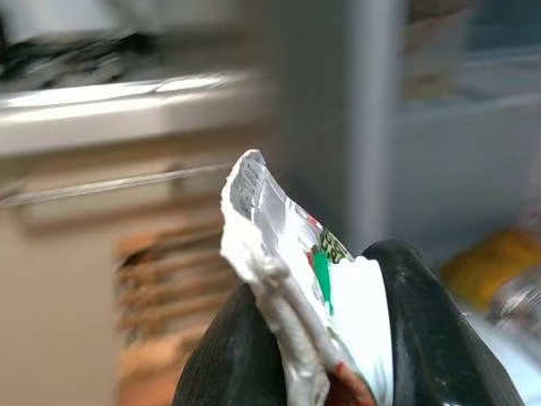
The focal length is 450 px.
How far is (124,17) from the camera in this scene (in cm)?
88.8

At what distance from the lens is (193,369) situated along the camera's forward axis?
6.3 centimetres

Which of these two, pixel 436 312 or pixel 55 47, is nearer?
pixel 436 312

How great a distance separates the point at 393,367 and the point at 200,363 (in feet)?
0.09

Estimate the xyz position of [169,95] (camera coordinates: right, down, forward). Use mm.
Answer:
(-114, -121, 525)

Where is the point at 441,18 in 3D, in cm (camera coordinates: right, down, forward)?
(9.8, -10.5, 25.5)

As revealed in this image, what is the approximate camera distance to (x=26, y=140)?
482 millimetres

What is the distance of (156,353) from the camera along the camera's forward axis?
0.39 m

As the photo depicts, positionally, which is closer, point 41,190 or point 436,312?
point 436,312

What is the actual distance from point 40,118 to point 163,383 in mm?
307

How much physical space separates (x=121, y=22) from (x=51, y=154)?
19.60 inches

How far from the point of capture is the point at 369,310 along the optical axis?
0.07 m

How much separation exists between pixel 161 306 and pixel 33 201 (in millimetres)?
181

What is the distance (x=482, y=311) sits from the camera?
1.141 feet

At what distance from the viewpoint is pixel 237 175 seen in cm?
8.1

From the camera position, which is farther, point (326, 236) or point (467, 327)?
point (326, 236)

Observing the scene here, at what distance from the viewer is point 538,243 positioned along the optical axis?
0.40 metres

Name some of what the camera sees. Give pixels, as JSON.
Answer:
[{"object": "crumpled packet", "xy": [300, 291]}]
